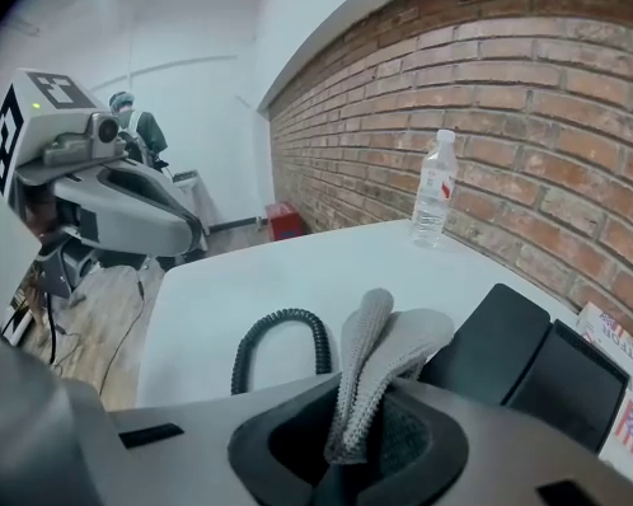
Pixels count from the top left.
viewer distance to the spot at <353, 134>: 0.71 meters
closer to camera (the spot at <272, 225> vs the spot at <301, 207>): The spot at <272, 225>
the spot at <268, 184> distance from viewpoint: 2.49 meters
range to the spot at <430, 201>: 0.31 meters
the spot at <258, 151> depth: 2.29 meters
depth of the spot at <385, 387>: 0.07 meters
